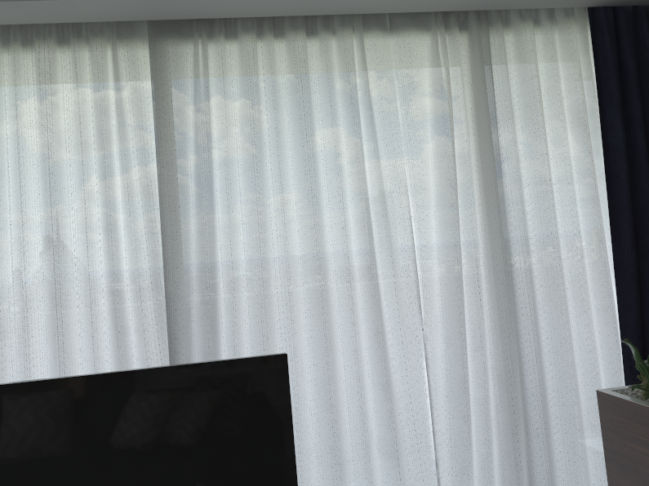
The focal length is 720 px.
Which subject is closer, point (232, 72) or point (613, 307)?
point (232, 72)

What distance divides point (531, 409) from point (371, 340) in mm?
804

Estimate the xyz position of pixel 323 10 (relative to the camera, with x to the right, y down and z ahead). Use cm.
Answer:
(0, -101, 304)

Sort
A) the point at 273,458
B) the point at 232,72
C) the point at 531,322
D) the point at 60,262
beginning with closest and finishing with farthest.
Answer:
the point at 273,458 < the point at 60,262 < the point at 232,72 < the point at 531,322

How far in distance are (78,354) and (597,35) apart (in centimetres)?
278

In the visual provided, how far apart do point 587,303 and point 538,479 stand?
809mm

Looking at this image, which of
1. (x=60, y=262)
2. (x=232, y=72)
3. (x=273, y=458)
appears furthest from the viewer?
(x=232, y=72)

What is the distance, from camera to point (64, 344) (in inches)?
116

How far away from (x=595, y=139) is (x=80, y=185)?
2374 millimetres

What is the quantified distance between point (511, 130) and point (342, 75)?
2.73ft

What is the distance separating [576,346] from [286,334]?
1363mm

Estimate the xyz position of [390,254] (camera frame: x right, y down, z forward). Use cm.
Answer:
(29, 5, 322)

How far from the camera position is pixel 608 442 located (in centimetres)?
259

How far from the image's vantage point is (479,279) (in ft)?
10.9

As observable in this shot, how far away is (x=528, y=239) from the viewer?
3403 mm

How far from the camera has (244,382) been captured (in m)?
1.78

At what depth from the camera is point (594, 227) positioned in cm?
342

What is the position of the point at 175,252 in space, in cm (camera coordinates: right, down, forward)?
(-63, 4, 304)

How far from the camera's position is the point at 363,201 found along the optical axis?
3176 mm

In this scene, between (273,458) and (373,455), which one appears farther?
(373,455)

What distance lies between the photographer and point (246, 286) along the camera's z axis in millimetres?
3150

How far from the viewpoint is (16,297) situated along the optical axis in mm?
2958
